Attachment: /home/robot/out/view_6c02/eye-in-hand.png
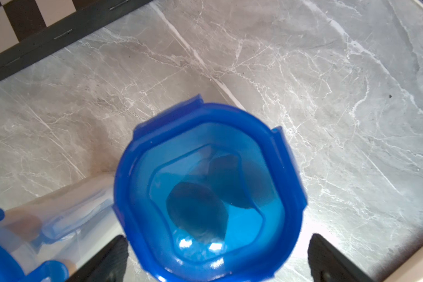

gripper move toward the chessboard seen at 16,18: Left by 20.6 centimeters, then up by 10.5 centimeters, then forward by 15.8 centimeters.
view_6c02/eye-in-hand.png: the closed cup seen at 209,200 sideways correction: Left by 0.4 centimeters.
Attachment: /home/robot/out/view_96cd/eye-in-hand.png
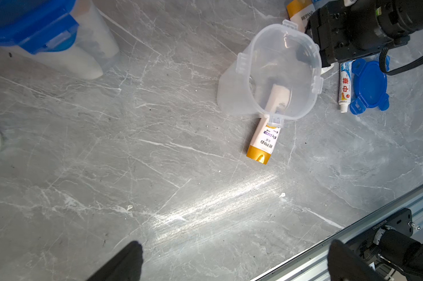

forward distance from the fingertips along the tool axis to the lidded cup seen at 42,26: 6.9 centimeters.
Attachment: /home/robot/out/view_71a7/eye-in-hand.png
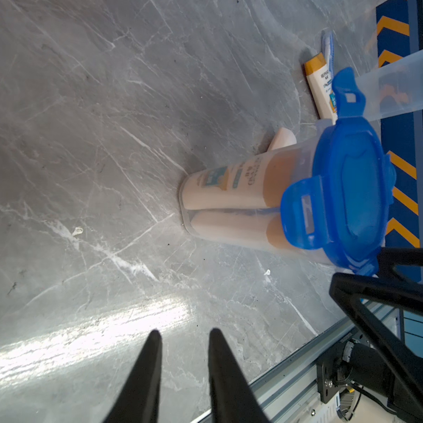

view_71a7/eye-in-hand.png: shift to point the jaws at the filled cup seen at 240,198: Right by 4.0 centimeters, then up by 1.5 centimeters.
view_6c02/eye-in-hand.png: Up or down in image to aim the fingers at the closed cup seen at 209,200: Up.
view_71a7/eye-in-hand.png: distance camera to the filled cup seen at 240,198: 17.6 centimeters.
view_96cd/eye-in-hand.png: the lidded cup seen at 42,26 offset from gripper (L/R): Left by 11.5 centimeters.
